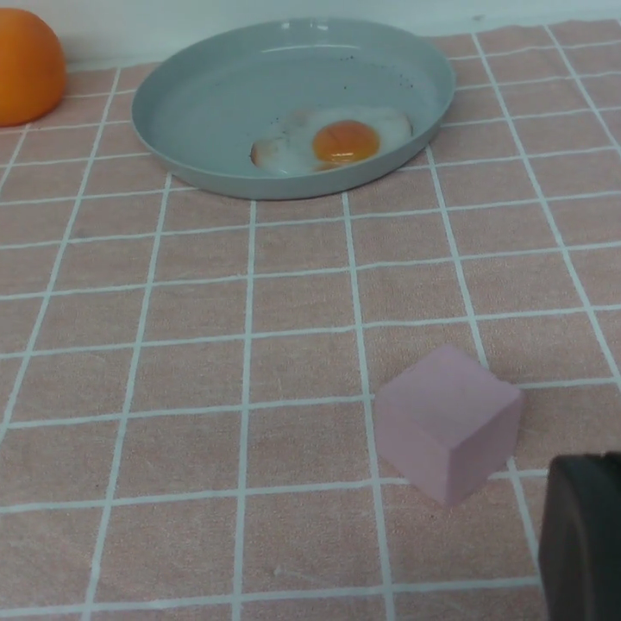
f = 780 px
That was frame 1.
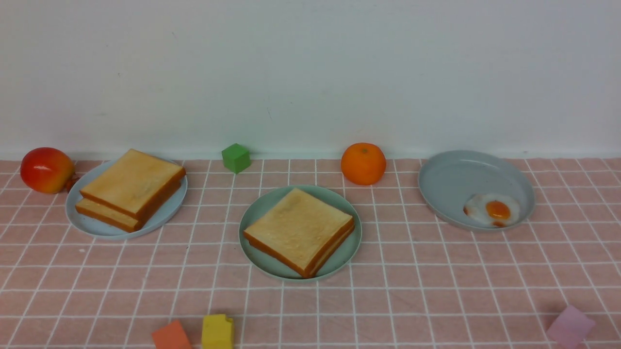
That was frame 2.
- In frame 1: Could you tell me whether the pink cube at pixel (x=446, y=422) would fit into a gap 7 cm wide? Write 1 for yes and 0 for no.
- 1
